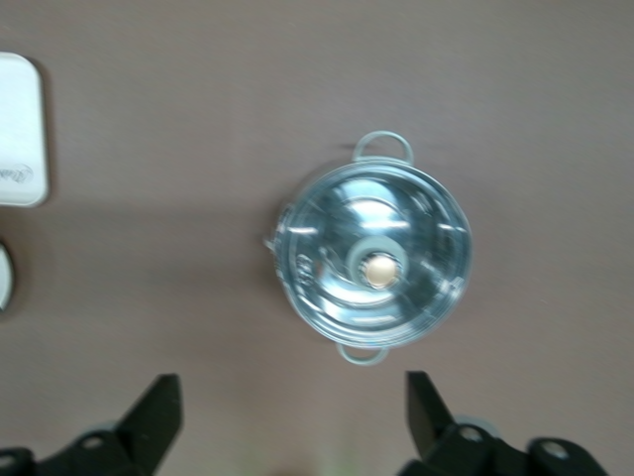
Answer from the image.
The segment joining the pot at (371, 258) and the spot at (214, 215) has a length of 11.2 inches.
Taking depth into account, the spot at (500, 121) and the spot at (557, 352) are 15.7 inches apart.
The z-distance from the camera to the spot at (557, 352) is 25.4 inches.
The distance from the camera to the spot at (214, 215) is 23.8 inches.
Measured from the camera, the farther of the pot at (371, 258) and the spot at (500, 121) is the spot at (500, 121).
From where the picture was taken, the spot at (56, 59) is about 22.0 inches away.
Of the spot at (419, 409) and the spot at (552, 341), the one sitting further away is the spot at (552, 341).
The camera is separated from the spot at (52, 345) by 25.6 inches.
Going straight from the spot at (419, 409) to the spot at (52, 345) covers 28.7 inches.
